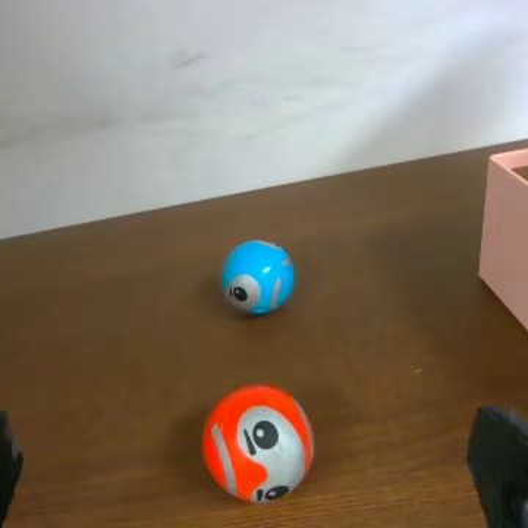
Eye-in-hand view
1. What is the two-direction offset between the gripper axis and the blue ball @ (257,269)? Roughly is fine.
0.01 metres right / 0.09 metres down
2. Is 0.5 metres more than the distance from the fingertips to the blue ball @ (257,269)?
yes
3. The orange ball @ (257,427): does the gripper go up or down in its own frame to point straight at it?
down
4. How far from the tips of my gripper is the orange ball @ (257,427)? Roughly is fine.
roughly 0.14 metres
